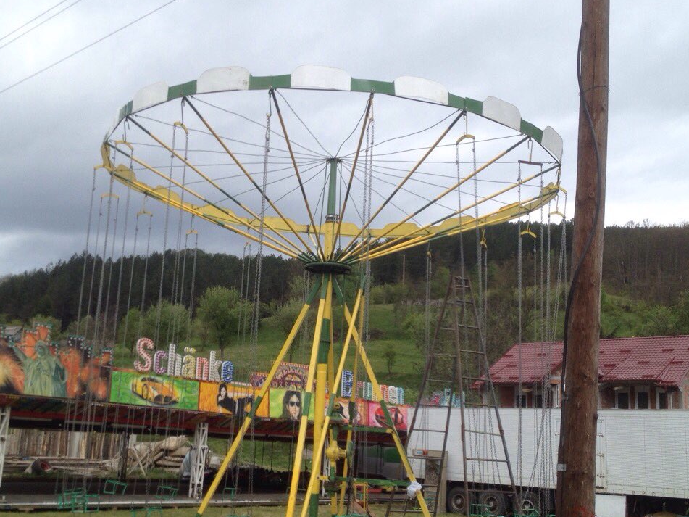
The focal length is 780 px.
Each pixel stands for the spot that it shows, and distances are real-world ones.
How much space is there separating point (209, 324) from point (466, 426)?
21.6 metres

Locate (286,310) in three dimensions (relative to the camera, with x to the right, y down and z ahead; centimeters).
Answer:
(-405, 367, 5428)

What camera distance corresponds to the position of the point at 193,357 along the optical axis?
25966 mm

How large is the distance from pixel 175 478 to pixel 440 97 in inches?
1171

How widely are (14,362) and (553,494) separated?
55.9 feet

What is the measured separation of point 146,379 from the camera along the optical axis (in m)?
24.4

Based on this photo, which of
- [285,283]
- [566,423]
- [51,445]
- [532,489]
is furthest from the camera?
[285,283]

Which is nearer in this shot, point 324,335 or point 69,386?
point 324,335

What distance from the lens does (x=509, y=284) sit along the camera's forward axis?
70398 millimetres

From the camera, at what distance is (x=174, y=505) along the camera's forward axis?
2426 cm

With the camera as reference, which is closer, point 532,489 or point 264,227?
point 264,227

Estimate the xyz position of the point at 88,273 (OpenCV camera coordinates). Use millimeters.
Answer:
(-23209, 1339, 70590)

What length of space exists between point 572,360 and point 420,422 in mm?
23569

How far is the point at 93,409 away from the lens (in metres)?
22.2

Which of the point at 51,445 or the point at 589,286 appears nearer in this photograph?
the point at 589,286

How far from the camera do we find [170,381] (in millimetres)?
24964

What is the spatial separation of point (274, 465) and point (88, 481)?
1489 cm

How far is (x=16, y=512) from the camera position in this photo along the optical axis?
20.4 m

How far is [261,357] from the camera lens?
5930cm

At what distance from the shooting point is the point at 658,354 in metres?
36.1

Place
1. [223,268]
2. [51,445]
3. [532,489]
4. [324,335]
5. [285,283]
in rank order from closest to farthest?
[324,335] < [532,489] < [51,445] < [223,268] < [285,283]

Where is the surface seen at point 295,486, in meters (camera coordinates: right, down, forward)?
(-0.93, 4.30, 14.55)

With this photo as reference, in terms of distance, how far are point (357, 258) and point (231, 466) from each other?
2335 centimetres
